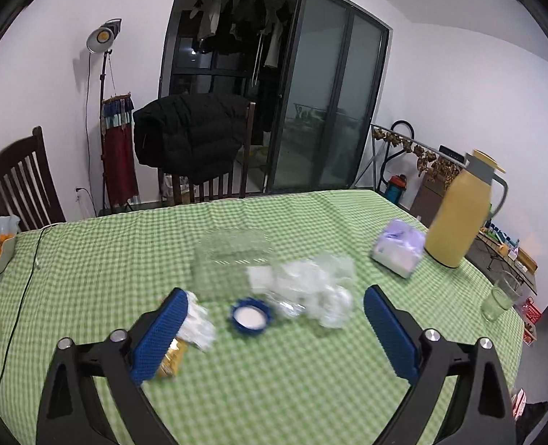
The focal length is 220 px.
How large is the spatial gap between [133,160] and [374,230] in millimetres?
1456

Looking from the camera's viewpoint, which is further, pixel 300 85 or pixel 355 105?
pixel 355 105

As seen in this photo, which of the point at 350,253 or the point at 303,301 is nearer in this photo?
the point at 303,301

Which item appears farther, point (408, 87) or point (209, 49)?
point (209, 49)

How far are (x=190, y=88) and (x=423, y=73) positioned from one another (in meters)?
3.128

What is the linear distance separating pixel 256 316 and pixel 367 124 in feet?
8.787

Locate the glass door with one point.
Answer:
(313, 109)

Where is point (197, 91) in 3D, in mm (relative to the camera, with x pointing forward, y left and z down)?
(2707, 1115, -1912)

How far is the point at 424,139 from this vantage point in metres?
2.066

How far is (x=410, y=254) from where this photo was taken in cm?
37.0

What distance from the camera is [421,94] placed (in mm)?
1922

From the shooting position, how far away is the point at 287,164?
2.224 metres

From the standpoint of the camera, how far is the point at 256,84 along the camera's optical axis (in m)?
2.734

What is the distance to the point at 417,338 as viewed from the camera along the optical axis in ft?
0.207

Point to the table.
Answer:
(96,272)

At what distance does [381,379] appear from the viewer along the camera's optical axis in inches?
8.57

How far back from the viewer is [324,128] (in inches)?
84.44

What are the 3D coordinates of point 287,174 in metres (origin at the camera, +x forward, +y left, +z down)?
(2.281, -0.137, -0.503)

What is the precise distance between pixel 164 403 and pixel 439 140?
288.1cm
